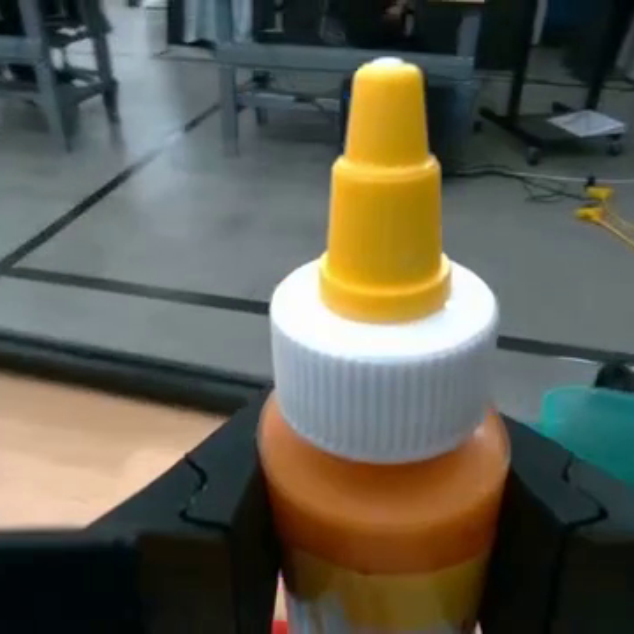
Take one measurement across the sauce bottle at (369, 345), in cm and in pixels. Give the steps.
Actual size ≈ 2.6 cm
Opposite edges: (273, 345), (492, 345)
Size in pixels = 492 − 273 = 219 px
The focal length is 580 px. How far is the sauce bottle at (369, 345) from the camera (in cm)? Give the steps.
Depth = focal length × actual size ÷ size in pixels = 580 × 2.6 ÷ 219 = 6.9 cm
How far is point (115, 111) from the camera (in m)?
3.513
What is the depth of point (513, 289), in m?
2.006
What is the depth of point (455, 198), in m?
2.630
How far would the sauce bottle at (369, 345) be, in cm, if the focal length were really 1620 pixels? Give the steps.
Depth = focal length × actual size ÷ size in pixels = 1620 × 2.6 ÷ 219 = 19.2 cm
